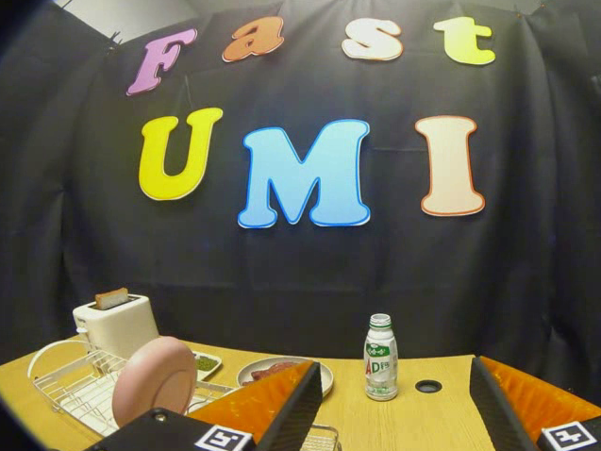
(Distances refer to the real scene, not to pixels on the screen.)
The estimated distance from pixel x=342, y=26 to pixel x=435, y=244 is 0.806 meters.
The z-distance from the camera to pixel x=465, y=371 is 0.546 meters.
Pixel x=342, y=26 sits 0.774 meters from the camera.
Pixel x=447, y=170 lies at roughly 0.677 meters from the camera.
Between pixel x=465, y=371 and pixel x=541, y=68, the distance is 0.976 meters.
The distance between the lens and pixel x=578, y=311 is 0.492 meters.
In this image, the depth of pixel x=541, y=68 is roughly 0.577 meters.
